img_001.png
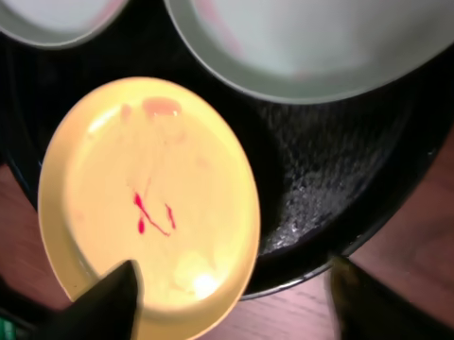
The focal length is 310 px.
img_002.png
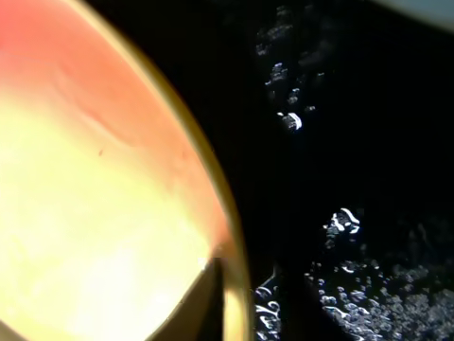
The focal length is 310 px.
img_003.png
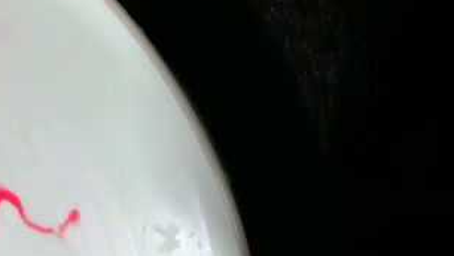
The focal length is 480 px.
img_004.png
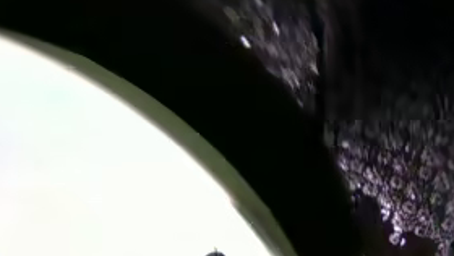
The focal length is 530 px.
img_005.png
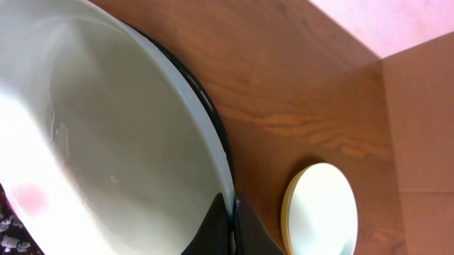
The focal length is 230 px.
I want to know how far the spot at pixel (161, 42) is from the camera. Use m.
approximately 0.304 m

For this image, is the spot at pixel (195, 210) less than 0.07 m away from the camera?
no

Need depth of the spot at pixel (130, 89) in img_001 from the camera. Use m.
approximately 0.210 m

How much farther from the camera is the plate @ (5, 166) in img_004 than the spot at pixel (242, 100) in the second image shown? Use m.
0.068 m

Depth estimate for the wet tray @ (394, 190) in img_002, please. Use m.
approximately 0.069 m

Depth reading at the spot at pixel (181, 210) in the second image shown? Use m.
approximately 0.093 m

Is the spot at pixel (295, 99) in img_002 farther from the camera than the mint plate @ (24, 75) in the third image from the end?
no

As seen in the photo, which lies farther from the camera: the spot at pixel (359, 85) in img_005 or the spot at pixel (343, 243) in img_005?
the spot at pixel (359, 85) in img_005

